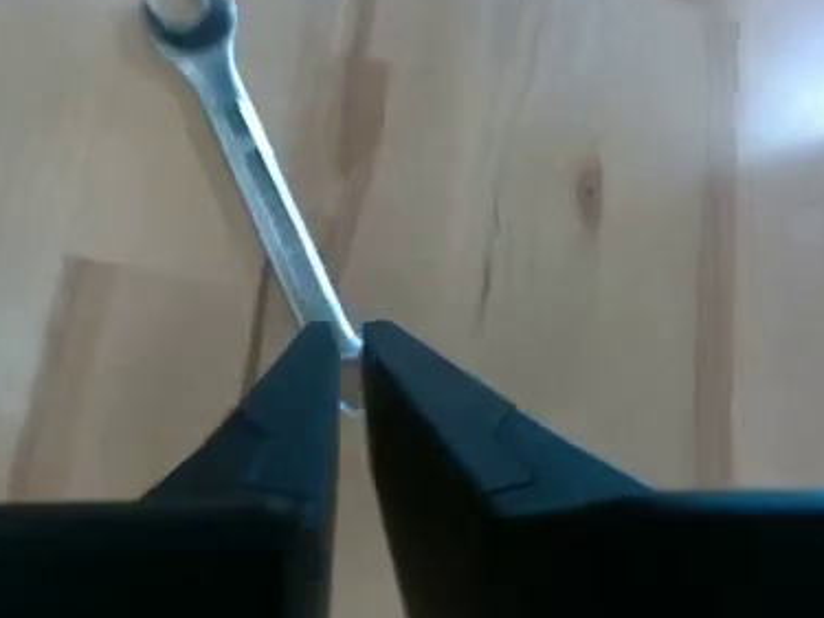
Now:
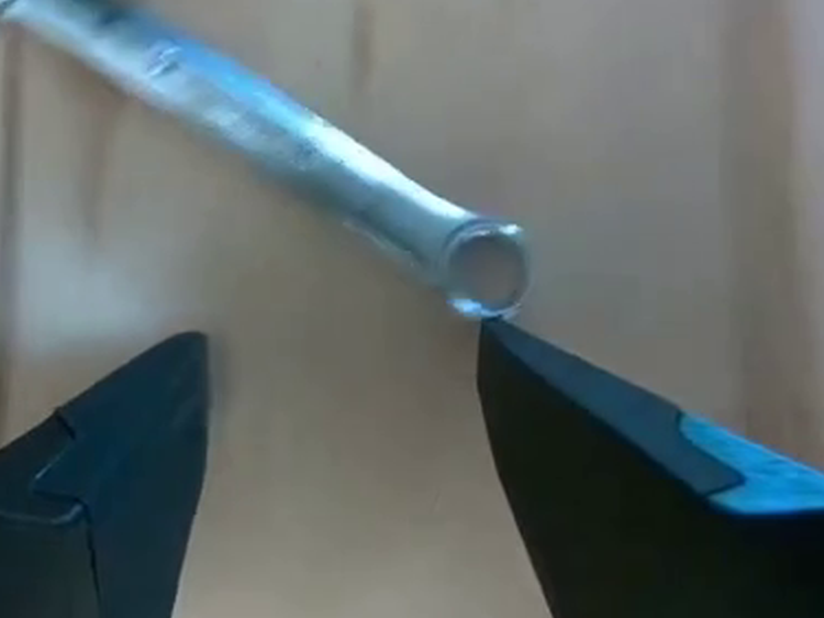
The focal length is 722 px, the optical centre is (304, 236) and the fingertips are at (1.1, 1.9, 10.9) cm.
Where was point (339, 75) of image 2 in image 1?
[470, 304]
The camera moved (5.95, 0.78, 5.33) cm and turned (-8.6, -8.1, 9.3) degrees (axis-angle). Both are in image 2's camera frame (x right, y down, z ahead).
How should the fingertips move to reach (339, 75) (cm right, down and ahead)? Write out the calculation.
Match in image 1: (470, 304)
Lens distortion: small
Without the rotation = (470, 304) rotated by (8.6, 8.1, -9.3) degrees = (582, 159)
Parallax in x = 582 - 339 = 243 px
Pixels from centre = 582 - 304 = 278 px
Depth = (focal length × move right - pixels from centre × move ahead) / parallax = (722 × 5.95 - 278 × 5.33) / 243 = (4295.9 - 1481.74) / 243 = 2814.16 / 243 = 11.6 cm
Right of the camera = (x - centre x) × depth / focal length = (339 - 304) × 11.6 / 722 = 0.6 cm
Down from the camera = (y - centre y) × depth / focal length = (75 - 236) × 11.6 / 722 = -2.6 cm
From the fingertips = (right, down, depth) - fingertips = (0.6, -2.6, 11.6) - (1.1, 1.9, 10.9) = (-0.5, -4.5, 0.7) cm
Between the fingers? no
